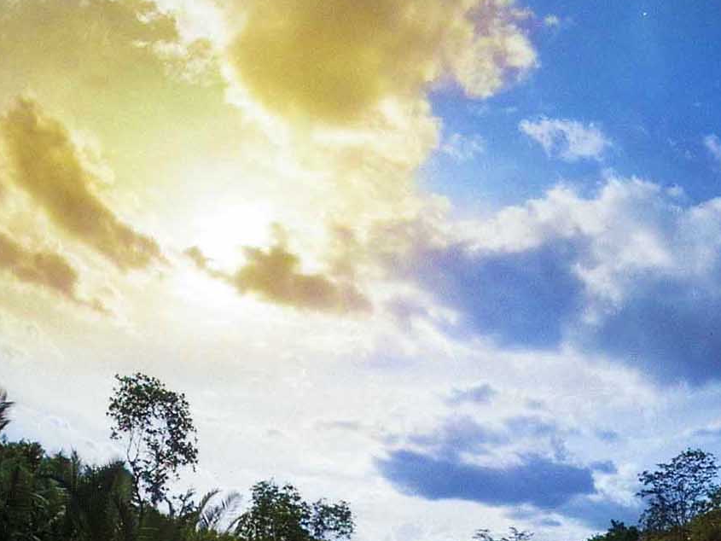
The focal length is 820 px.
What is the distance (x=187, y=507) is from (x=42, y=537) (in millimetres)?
3397

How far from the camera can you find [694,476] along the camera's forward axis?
34.5m

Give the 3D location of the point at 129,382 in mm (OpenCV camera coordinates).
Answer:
(-8150, 4066, 30786)

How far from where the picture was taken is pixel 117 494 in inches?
710

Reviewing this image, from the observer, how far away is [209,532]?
21739 mm

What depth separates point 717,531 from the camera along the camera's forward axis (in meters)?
27.1

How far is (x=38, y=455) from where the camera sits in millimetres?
31175

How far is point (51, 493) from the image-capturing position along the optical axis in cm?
2115

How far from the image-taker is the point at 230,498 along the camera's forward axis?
20.2 m

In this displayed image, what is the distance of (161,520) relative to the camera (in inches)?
786

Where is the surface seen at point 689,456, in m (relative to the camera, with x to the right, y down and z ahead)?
(14.75, 8.36, 34.93)

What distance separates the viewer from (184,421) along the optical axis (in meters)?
31.3

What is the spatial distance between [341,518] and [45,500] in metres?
22.9

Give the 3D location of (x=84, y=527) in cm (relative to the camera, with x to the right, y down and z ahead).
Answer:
(-579, 549, 1823)
